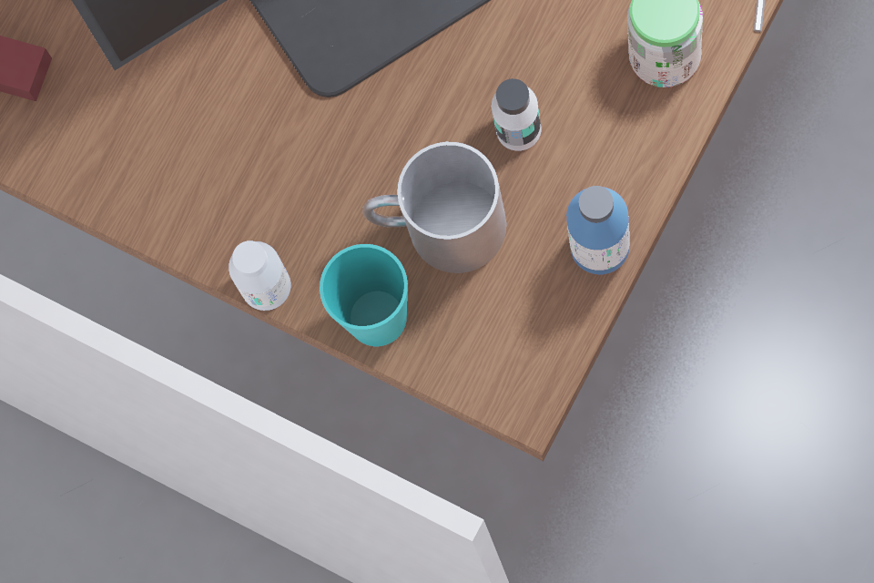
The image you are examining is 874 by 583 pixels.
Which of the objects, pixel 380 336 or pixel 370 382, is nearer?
pixel 380 336

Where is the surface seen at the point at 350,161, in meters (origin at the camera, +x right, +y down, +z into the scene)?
(-0.080, -0.121, 2.418)

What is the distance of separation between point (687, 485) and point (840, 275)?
31.7cm

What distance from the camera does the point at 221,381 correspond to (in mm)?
3157

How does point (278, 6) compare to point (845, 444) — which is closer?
point (278, 6)

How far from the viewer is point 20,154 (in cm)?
244.8

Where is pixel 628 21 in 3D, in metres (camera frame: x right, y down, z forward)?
(0.172, -0.242, 2.323)

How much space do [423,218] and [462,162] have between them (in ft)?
0.266

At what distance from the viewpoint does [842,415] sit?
3.080 metres

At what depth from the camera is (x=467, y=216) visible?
2390 mm

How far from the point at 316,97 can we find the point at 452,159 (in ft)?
0.576

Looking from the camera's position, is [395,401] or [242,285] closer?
[242,285]

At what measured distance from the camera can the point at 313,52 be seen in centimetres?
243.9

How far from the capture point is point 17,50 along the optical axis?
2446 mm

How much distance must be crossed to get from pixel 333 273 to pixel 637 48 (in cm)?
34.3

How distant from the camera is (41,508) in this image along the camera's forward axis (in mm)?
3136

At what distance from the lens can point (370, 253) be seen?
90.27 inches
